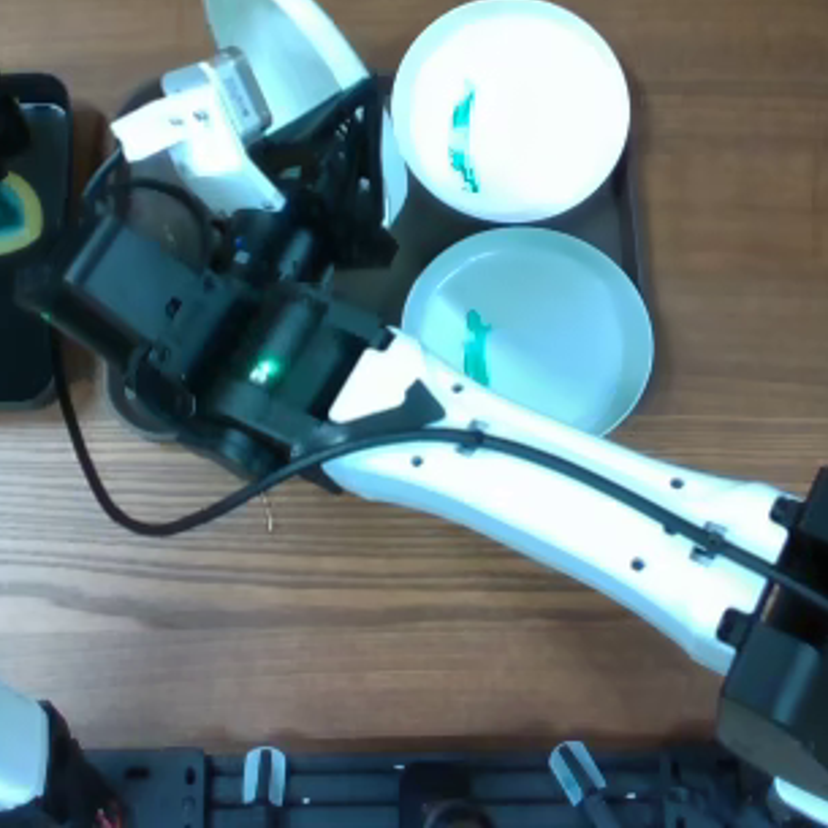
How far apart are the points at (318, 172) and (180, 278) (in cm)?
8.8
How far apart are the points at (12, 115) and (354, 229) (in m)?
0.25
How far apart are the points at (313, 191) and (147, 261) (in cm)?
9.0
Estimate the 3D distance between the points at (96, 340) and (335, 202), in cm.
12.9
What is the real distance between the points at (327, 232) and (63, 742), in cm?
34.0
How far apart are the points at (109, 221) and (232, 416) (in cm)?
10.0
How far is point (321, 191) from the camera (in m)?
0.58
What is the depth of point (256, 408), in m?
0.51
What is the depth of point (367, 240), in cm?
60.1
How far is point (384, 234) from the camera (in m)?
0.61
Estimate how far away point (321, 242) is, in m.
0.61
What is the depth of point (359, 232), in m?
0.60
